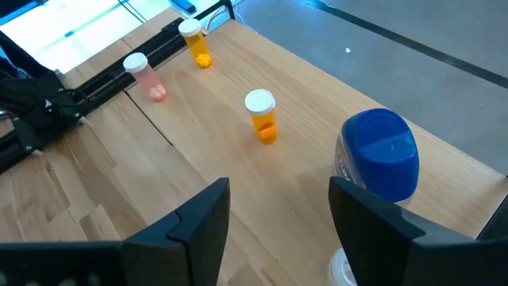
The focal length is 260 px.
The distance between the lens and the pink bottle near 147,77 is 305 mm.
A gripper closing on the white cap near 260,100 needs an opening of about 27 mm.
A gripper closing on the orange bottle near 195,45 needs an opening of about 24 mm.
